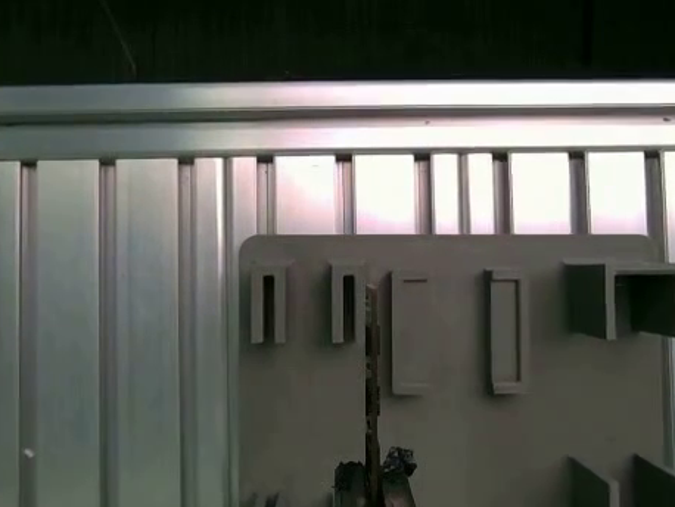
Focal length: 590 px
> Locate a grey tray with one point. Not visible? Then just say "missing".
(x=451, y=456)
